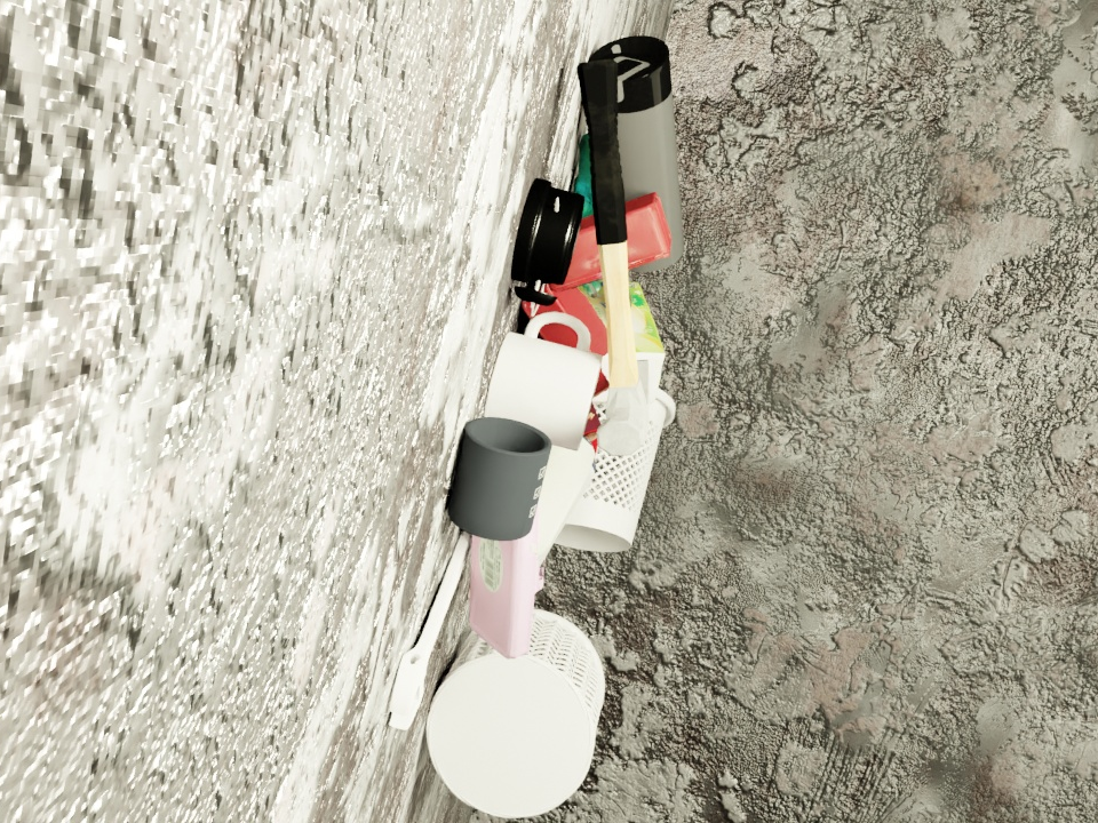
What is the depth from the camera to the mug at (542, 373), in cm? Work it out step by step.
Opposite edges: (564, 314), (532, 427)
Physical span across the view ≈ 10.9 cm
Span in the image = √((564 − 532)² + (427 − 314)²) = 117 px
Focal length ≈ 1050 px
Distance = focal length × physical span ÷ span in the image = 1050 × 10.9 ÷ 117 = 97.8 cm
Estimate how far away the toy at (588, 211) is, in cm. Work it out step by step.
Opposite edges: (580, 138), (591, 281)
Physical span across the view ≈ 16.8 cm
Span in the image = √((591 − 580)² + (281 − 138)²) = 143 px
Distance = focal length × physical span ÷ span in the image = 1050 × 16.8 ÷ 143 = 123.4 cm
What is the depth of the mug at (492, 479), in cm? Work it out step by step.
Opposite edges: (511, 419), (483, 538)
Physical span across the view ≈ 10.0 cm
Span in the image = √((511 − 483)² + (538 − 419)²) = 122 px
Distance = focal length × physical span ÷ span in the image = 1050 × 10.0 ÷ 122 = 86.1 cm
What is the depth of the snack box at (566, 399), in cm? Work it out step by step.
Opposite edges: (562, 344), (563, 448)
Physical span across the view ≈ 12.5 cm
Span in the image = √((563 − 562)² + (448 − 344)²) = 104 px
Distance = focal length × physical span ÷ span in the image = 1050 × 12.5 ÷ 104 = 126.2 cm
